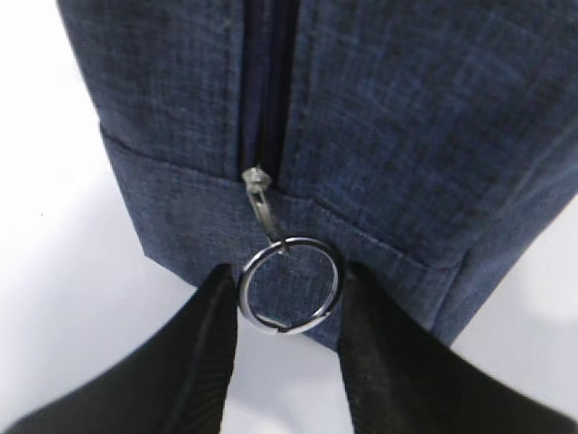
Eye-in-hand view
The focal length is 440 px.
Query: Not the pixel distance, the real one: how far is the surface at (393, 279) from the surface at (405, 105)?
Result: about 51 mm
Query: please estimate depth for the surface at (346, 65)
Result: about 77 mm
Query: Tell me the distance from the camera to the surface at (393, 279).
Result: about 113 mm
Query: From the camera's point of view, is the surface at (458, 421) or the surface at (405, 105) farther away?
Result: the surface at (405, 105)
